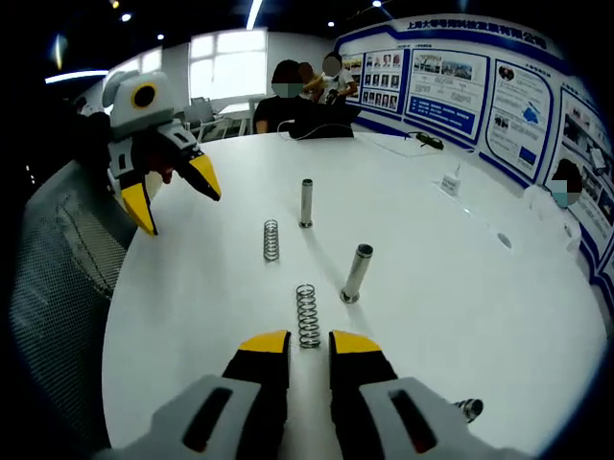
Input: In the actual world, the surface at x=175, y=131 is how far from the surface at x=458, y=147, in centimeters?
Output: Roughly 246.6 centimeters.
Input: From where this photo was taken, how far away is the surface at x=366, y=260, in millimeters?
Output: Roughly 130 millimeters.
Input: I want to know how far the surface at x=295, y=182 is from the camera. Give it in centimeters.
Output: Roughly 33.0 centimeters.
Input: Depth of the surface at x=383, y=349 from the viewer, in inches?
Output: Roughly 5.1 inches.
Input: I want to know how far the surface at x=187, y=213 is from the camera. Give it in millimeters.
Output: Roughly 252 millimeters.
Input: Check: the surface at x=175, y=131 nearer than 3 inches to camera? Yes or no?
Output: No.
